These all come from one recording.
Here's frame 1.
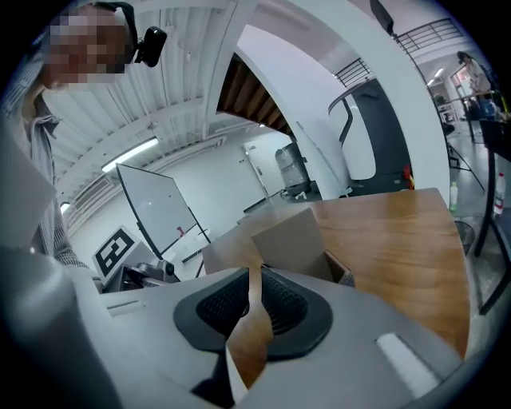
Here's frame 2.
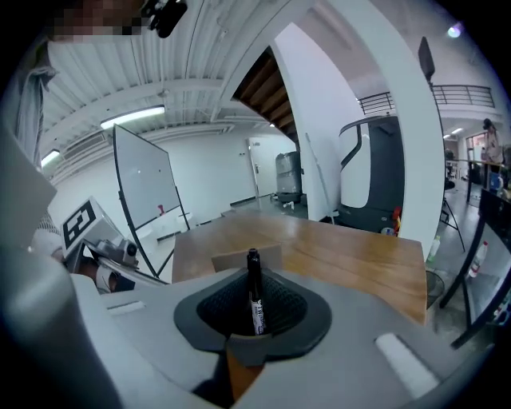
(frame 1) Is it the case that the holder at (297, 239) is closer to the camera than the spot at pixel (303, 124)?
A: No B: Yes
B
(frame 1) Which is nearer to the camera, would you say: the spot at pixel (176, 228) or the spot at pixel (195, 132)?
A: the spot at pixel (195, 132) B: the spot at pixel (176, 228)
B
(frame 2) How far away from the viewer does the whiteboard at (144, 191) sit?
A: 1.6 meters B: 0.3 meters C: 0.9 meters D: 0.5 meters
C
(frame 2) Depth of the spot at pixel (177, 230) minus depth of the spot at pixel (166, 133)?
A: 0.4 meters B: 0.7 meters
B
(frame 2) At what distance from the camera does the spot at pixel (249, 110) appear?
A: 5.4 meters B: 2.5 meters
B
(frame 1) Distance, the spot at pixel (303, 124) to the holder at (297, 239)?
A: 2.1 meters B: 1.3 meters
B
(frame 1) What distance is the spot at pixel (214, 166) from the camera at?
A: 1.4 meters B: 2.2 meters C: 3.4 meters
C
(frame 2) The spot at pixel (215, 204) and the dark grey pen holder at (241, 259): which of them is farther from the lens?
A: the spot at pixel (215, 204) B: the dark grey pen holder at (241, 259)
A
